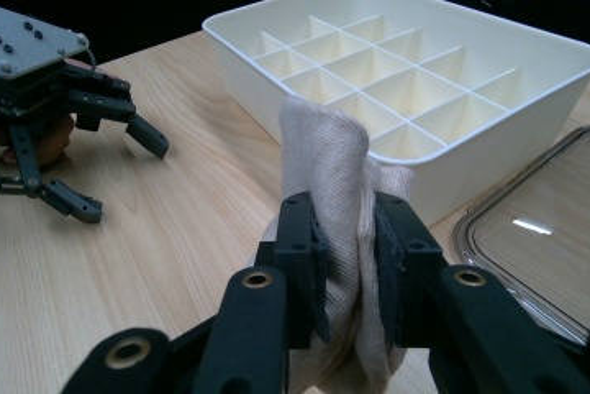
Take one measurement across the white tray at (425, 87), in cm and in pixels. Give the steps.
True size ≈ 29.4 cm
Edge pixels: (214, 45), (548, 147)
Size in the image = √((548 − 214)² + (147 − 45)²) = 349 px
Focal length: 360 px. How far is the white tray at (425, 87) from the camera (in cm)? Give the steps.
Distance from the camera = focal length × true size ÷ size in the image = 360 × 29.4 ÷ 349 = 30.3 cm
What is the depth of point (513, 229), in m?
0.238
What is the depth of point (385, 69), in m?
0.338
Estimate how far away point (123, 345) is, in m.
0.055
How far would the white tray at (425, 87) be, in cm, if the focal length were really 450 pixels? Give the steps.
Distance from the camera = focal length × true size ÷ size in the image = 450 × 29.4 ÷ 349 = 37.9 cm
